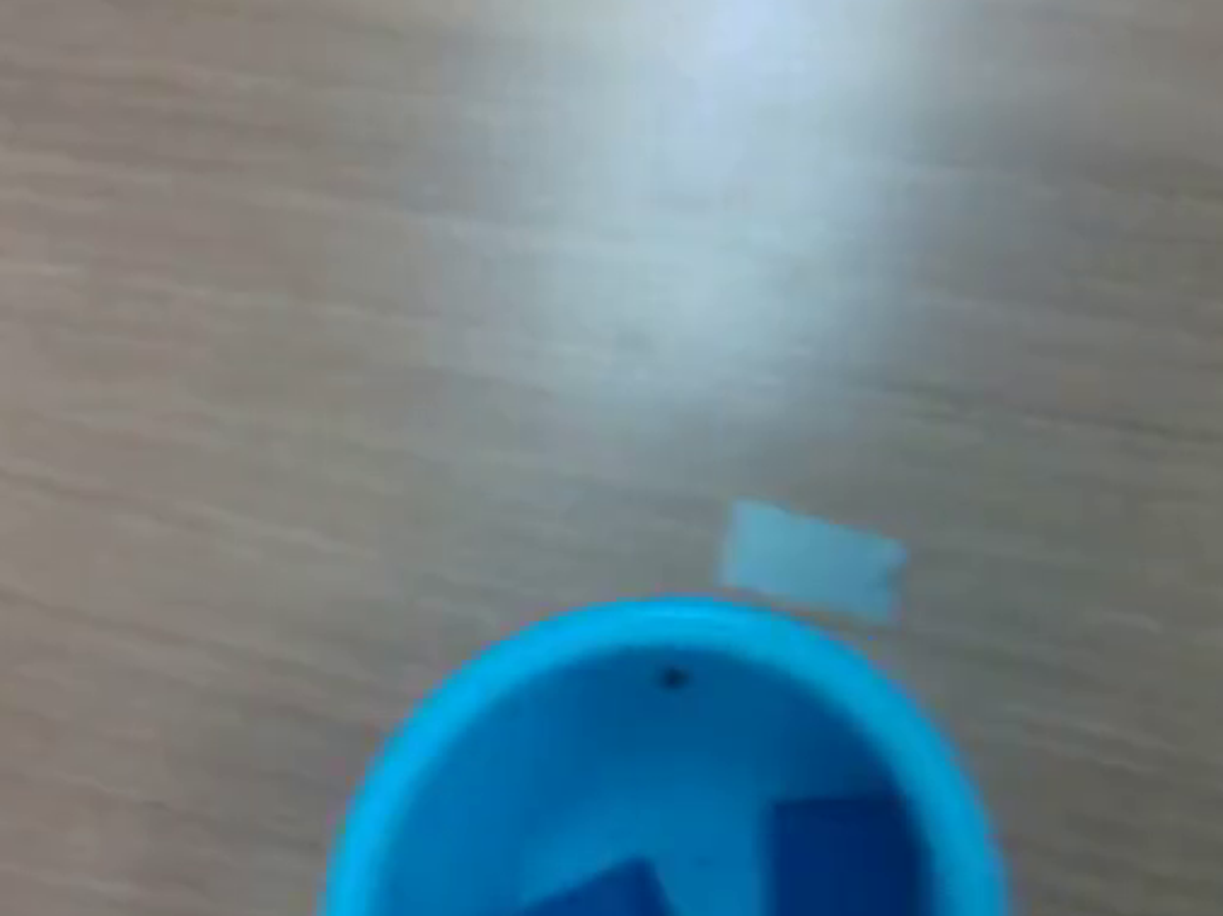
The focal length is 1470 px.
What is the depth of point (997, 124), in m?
0.283
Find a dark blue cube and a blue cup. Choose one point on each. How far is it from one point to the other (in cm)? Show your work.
Dark blue cube: at (844, 856), depth ≈ 26.4 cm
Blue cup: at (612, 735), depth ≈ 28.4 cm
Gap in the image plane ≈ 4.7 cm
Depth gap = 28.4 - 26.4 = 2.0 cm
Distance = √(gap in the image plane² + depth gap²) = √(4.7² + 2.0²) = 5.1 cm
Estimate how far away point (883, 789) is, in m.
0.273
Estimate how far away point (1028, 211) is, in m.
0.282
